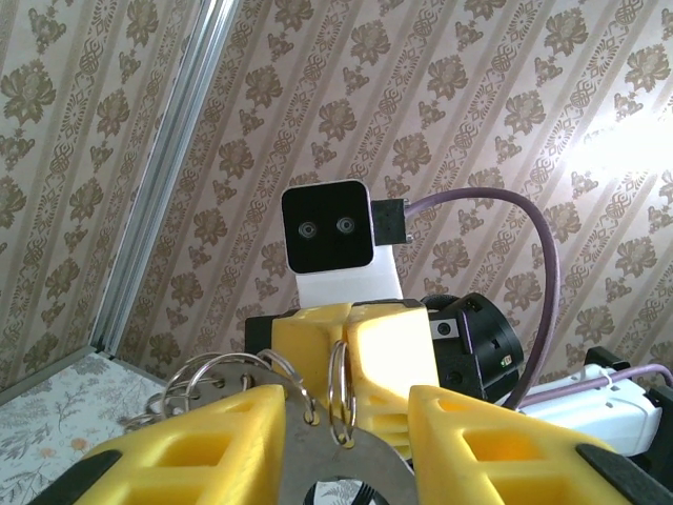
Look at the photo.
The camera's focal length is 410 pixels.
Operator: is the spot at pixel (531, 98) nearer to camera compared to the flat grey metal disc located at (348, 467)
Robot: No.
